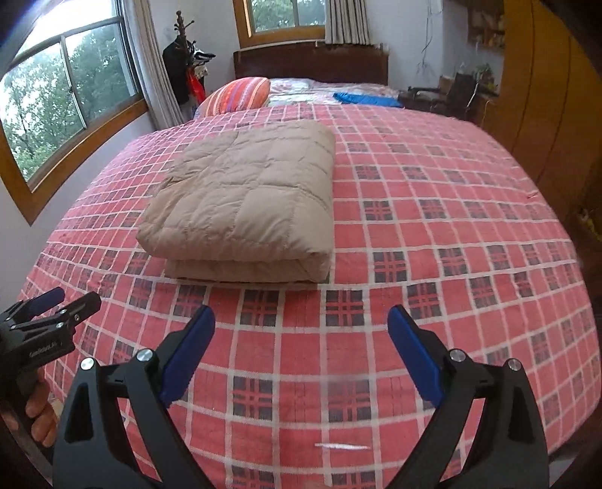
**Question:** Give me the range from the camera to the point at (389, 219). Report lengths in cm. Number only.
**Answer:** 30

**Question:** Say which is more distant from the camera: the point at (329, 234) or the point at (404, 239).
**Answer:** point at (404, 239)

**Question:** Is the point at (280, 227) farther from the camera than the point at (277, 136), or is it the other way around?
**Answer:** point at (277, 136)

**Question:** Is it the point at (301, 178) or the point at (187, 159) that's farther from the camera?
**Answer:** point at (187, 159)

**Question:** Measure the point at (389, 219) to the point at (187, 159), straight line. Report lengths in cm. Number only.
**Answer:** 30

